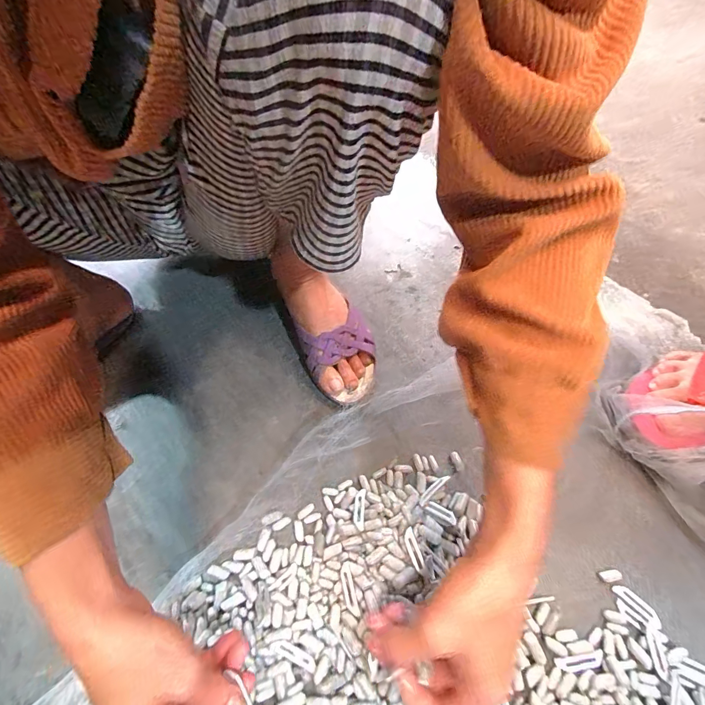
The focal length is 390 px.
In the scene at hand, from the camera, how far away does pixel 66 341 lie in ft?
0.848

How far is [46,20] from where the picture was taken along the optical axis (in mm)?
136

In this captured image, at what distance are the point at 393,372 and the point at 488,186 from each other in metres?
0.286

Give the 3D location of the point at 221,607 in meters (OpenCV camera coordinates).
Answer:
(-0.110, 0.214, 0.326)

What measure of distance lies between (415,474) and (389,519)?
54 millimetres

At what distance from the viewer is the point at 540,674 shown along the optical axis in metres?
0.309

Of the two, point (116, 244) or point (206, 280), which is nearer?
point (116, 244)

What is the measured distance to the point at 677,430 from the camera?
0.370m

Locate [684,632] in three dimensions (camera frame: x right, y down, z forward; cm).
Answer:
(27.9, 23.5, 32.6)

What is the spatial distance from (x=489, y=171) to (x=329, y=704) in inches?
15.01

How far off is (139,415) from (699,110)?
1.441 meters

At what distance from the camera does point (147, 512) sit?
38.2cm

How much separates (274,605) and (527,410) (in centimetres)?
26.3

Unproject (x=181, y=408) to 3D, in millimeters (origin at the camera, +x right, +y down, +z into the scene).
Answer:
(-193, 63, 437)

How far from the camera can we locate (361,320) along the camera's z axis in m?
0.472

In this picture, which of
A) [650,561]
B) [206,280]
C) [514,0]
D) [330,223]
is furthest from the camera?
[206,280]

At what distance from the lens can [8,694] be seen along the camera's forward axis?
0.309 metres

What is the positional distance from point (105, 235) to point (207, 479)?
0.855ft

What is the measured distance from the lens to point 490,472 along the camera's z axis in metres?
0.246

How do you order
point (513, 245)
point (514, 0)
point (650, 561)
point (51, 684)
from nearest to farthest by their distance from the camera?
1. point (514, 0)
2. point (513, 245)
3. point (51, 684)
4. point (650, 561)

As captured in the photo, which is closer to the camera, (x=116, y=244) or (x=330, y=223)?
(x=330, y=223)

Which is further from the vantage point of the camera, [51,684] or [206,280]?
[206,280]

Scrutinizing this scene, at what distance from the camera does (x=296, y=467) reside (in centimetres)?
39.3
